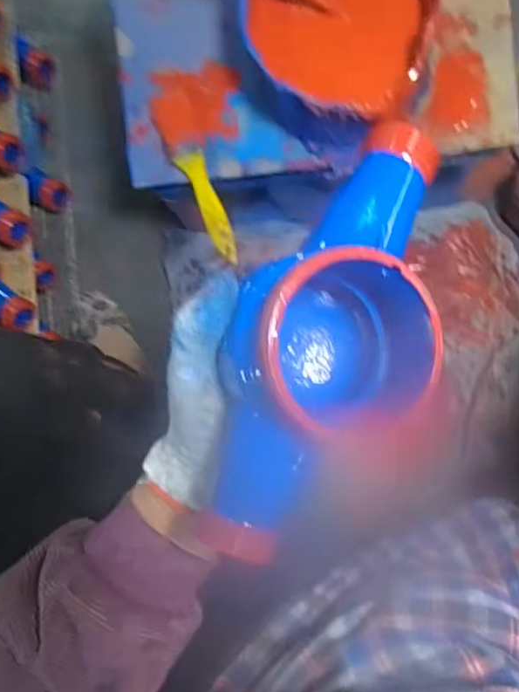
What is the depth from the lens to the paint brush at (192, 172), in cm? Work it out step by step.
Edges: (159, 93), (236, 264)
Real size across the line of sight ≈ 18.2 cm
Size in pixels = sqrt((236 - 159)^2 + (264 - 93)^2) = 188 px
Focal length ≈ 560 px
Distance from the camera = focal length * real size / size in pixels = 560 * 18.2 / 188 = 54.2 cm
